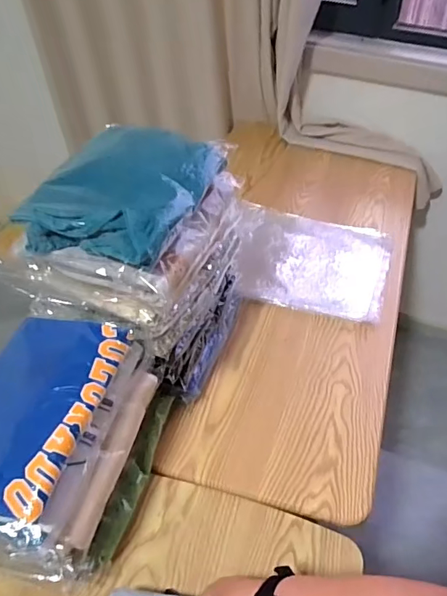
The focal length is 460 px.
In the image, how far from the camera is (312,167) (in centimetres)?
133.9

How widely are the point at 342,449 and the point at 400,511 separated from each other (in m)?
0.76

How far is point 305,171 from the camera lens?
52.18 inches

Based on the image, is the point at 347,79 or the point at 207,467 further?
the point at 347,79

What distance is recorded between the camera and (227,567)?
0.58 metres

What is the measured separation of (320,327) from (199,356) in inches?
10.36

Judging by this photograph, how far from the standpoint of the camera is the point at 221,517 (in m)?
0.63

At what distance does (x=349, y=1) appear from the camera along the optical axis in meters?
1.35

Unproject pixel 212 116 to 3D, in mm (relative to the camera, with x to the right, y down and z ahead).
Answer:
(-24, -551, 1491)

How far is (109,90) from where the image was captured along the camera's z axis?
5.399 feet

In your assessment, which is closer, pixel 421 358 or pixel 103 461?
pixel 103 461

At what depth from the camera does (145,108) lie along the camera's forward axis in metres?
1.62

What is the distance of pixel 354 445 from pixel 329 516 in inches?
4.88

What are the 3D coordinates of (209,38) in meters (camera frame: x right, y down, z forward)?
(-0.028, -0.697, 1.333)

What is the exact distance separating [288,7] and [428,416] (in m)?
1.35

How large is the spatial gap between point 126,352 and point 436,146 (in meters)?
1.36

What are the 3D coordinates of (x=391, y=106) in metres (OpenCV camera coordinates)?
(0.548, -0.611, 1.482)

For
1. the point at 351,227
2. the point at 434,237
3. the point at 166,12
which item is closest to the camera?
the point at 351,227

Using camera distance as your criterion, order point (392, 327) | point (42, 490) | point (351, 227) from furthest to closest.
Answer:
1. point (351, 227)
2. point (392, 327)
3. point (42, 490)

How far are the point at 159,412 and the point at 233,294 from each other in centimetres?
28.6

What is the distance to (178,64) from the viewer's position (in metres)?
1.48

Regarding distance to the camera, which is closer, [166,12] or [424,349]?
[166,12]

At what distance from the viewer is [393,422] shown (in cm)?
152.0
